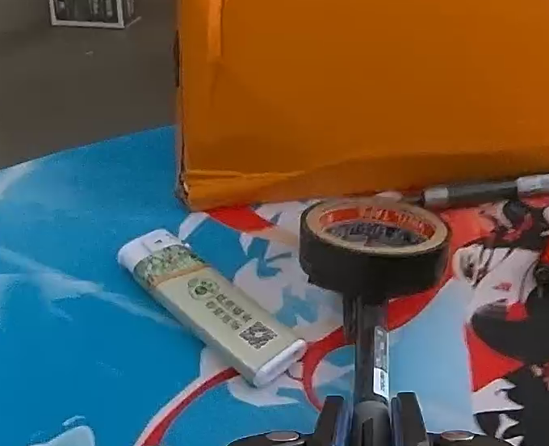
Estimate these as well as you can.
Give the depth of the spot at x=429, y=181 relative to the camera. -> About 26.3 cm.
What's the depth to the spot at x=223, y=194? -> About 25.4 cm.
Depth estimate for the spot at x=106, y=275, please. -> About 22.8 cm.
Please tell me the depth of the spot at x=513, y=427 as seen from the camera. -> About 16.9 cm.
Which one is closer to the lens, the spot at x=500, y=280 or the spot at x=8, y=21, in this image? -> The spot at x=500, y=280.
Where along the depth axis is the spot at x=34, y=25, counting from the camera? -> About 48.1 cm.
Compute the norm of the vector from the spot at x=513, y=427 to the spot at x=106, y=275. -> About 15.7 cm.
